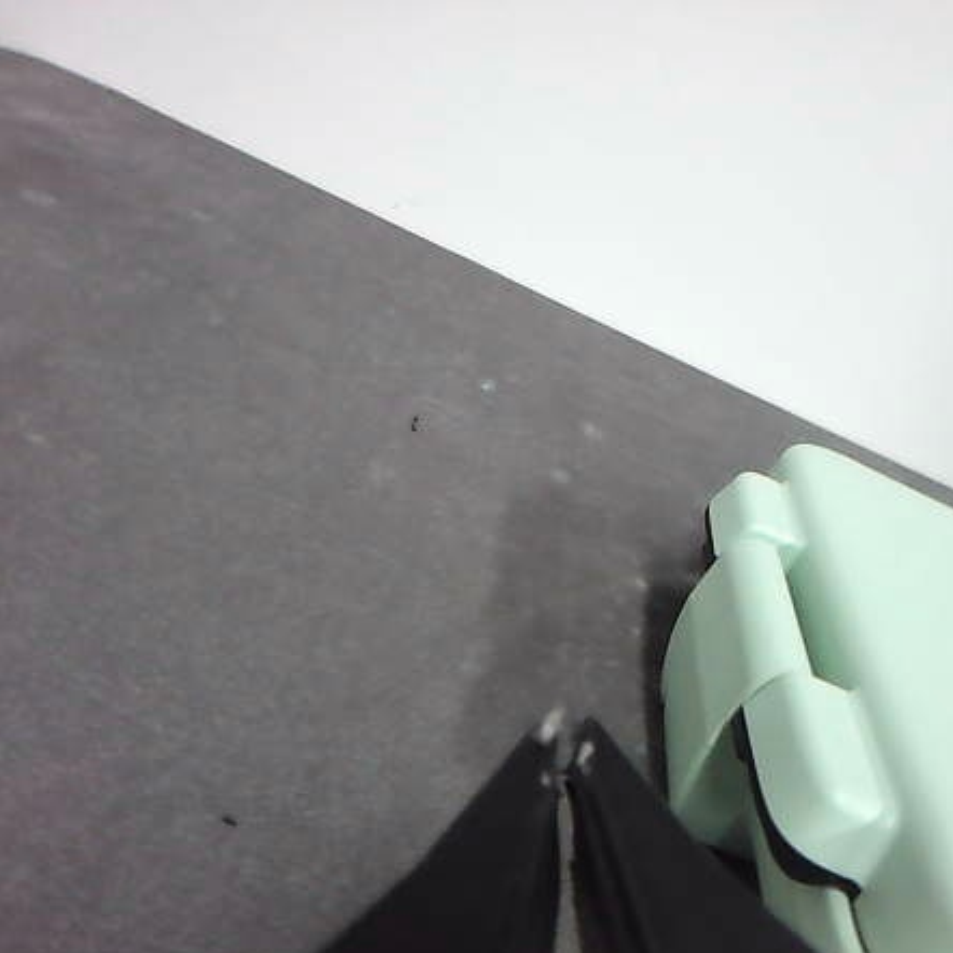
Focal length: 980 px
> Quick sanity check: is the griddle at pixel x=938, y=736 closer than 4 inches to the end effector tips?
nope
